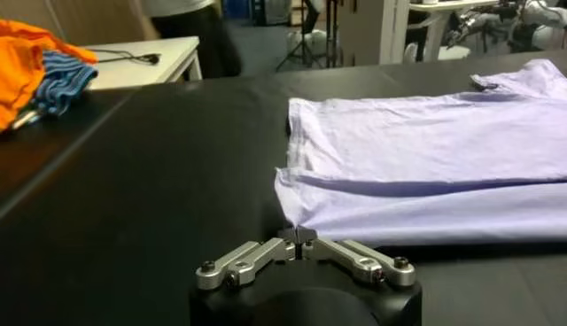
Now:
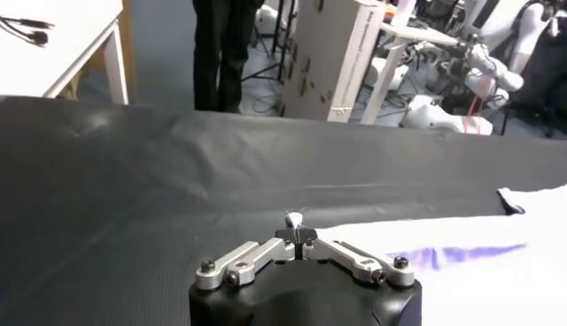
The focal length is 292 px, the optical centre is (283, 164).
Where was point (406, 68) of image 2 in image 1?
[465, 50]
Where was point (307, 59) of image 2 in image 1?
[352, 58]
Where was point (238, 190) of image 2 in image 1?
[276, 101]
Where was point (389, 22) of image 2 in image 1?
[420, 2]
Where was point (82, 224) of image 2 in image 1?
[189, 120]
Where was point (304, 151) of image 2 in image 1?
[323, 82]
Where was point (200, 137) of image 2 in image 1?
[252, 84]
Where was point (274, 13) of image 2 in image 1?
[323, 34]
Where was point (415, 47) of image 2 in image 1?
[467, 23]
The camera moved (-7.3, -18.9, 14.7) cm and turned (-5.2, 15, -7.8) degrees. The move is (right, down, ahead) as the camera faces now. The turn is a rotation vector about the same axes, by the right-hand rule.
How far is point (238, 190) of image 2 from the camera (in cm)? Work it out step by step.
Match in image 1: (276, 101)
Lens distortion: small
Without the rotation = (276, 101) rotated by (5.2, -15, 7.8) degrees = (208, 64)
Shift in y = 64 - 190 = -126 px
Pixels from centre = 64 - 164 = -100 px
Depth = (focal length * move down - pixels from centre * move ahead) / shift = (292 * (-18.9) - (-100) * 14.7) / (-126) = (-5518.8 - (-1470)) / (-126) = -4048.8 / (-126) = 32.1 cm
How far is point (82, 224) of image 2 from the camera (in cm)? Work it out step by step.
Match in image 1: (189, 120)
Lens distortion: small
Without the rotation = (189, 120) rotated by (5.2, -15, 7.8) degrees = (102, 65)
Shift in y = 65 - 224 = -159 px
Pixels from centre = 65 - 164 = -99 px
Depth = (focal length * move down - pixels from centre * move ahead) / shift = (292 * (-18.9) - (-99) * 14.7) / (-159) = (-5518.8 - (-1455.3)) / (-159) = -4063.5 / (-159) = 25.6 cm
